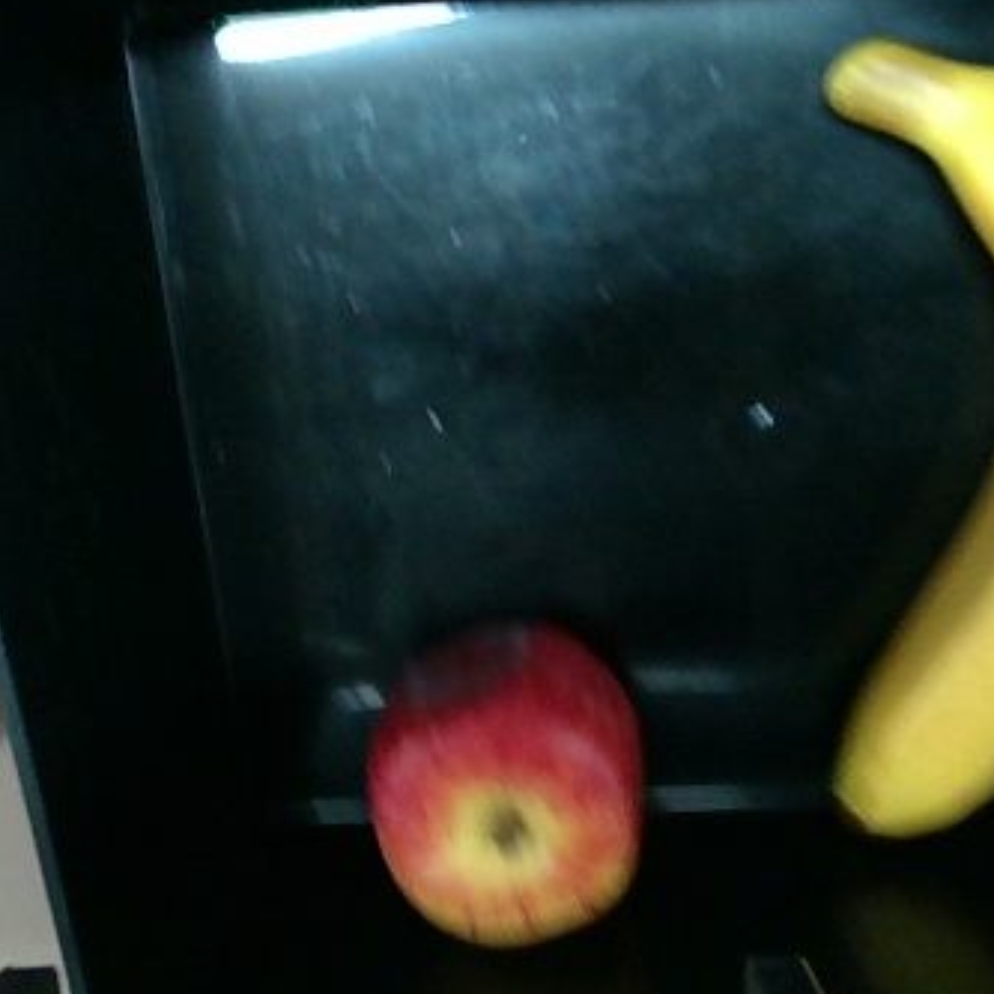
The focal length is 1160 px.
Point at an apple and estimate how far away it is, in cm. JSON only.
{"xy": [505, 747], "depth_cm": 26.1}
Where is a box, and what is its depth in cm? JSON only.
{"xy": [404, 261], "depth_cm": 28.5}
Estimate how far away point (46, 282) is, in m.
0.234
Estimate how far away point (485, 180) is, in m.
0.277
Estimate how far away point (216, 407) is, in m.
0.300
